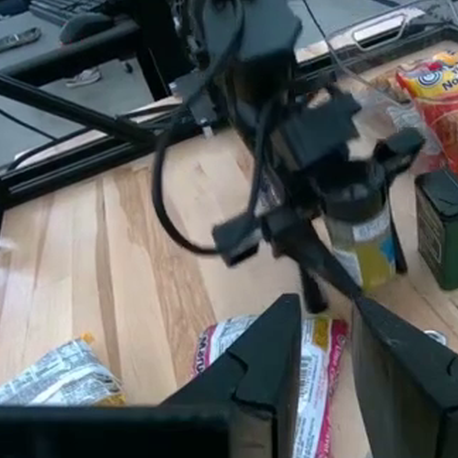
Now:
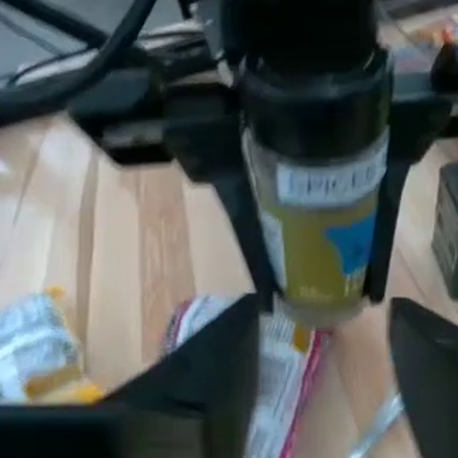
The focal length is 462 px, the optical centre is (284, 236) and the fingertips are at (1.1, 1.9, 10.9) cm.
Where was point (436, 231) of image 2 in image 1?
[419, 237]
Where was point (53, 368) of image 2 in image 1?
[99, 397]
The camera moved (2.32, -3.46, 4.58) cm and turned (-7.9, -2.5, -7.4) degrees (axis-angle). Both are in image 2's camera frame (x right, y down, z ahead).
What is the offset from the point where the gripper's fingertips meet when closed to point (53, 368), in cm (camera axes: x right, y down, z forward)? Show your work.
Match in image 1: (99, 397)
Lens distortion: small
With the camera's turn undone = (99, 397) rotated by (7.9, 2.5, 7.4) degrees = (114, 304)
Disparity in y = 304 − 368 = -64 px
Pixels from centre = 304 − 236 = 68 px
Depth = (focal length × move down − pixels from centre × move ahead) ÷ disparity = (462 × (-3.46) − 68 × 4.58) ÷ (-64) = (-1598.52 − 311.44) ÷ (-64) = -1909.96 ÷ (-64) = 29.8 cm
Right of the camera ≈ -15.1 cm
Down from the camera ≈ 8.6 cm
Offset = (right, down, depth) − fingertips = (-15.1, 8.6, 29.8) − (1.1, 1.9, 10.9) = (-16.2, 6.7, 18.9) cm
Between the fingers? no
